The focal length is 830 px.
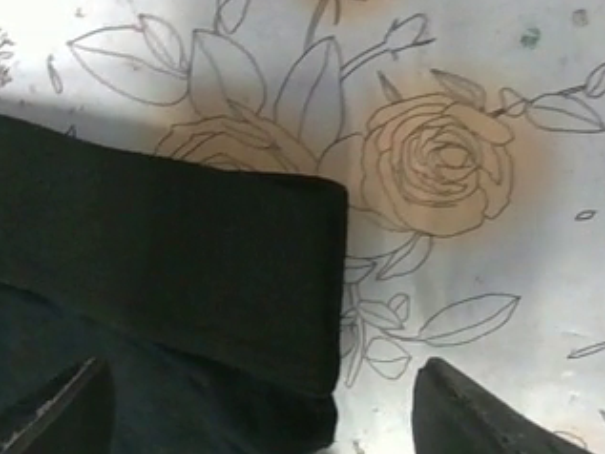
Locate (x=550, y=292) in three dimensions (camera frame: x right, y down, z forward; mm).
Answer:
(43, 12, 146)

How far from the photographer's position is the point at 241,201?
15.4cm

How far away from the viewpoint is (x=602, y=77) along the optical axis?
0.420 ft

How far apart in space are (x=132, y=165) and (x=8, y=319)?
0.174ft

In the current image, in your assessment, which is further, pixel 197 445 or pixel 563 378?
pixel 197 445

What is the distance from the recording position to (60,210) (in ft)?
0.537

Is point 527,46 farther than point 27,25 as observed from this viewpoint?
No

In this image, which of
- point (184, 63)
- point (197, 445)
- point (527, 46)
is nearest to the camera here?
point (527, 46)

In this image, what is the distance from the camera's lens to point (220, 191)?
155 mm

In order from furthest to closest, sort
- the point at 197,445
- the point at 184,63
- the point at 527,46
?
the point at 197,445
the point at 184,63
the point at 527,46

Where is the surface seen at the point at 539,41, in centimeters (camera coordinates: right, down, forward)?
(3.6, -2.8, 12.9)

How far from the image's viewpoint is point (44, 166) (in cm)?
16.3

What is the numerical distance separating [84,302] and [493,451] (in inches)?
3.87

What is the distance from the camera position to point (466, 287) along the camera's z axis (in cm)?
15.1

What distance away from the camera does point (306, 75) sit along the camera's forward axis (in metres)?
0.144

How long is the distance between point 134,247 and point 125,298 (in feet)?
0.038

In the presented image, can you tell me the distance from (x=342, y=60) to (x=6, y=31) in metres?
0.069

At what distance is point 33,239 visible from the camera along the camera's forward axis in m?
0.167

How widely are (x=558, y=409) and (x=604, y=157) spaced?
5.0cm

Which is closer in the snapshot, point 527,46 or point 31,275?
point 527,46

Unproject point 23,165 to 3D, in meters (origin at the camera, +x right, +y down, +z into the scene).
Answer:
(-0.056, -0.012, 0.165)

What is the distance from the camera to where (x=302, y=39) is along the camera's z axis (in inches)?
5.57

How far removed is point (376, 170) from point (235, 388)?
0.057 m
